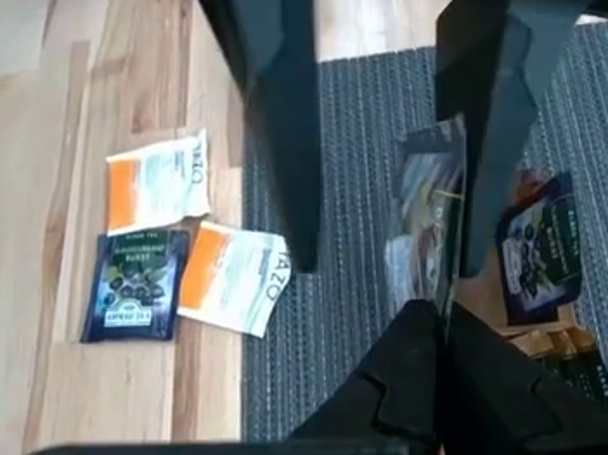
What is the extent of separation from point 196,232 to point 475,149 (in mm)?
311

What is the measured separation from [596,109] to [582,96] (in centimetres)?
1.4

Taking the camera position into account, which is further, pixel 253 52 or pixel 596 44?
pixel 596 44

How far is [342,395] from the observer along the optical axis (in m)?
0.07

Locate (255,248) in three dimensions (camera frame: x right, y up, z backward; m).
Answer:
(-0.030, -0.014, -0.380)

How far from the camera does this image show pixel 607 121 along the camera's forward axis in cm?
34.7

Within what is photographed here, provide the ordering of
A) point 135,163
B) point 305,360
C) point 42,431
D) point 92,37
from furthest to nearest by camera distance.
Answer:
point 92,37
point 135,163
point 42,431
point 305,360

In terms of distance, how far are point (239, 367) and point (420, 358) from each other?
29.6 cm

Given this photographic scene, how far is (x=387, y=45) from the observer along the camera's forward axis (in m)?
0.41

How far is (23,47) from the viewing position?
50.5cm

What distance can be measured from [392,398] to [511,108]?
0.222ft

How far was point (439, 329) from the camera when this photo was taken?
0.09 metres

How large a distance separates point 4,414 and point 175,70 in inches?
10.60

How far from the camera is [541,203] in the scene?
28.3cm

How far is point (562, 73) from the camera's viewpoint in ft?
1.21

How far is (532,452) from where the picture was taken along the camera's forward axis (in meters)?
0.05

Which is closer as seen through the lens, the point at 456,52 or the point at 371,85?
the point at 456,52

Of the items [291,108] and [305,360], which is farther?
[305,360]

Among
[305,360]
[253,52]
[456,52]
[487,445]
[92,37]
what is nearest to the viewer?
[487,445]

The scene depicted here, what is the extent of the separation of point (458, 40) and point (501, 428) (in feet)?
0.31

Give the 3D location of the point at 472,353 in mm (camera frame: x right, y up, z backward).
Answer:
(24, -18, -78)

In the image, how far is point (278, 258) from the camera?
14.64 inches

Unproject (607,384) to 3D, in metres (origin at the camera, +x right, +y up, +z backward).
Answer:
(0.137, -0.072, -0.236)
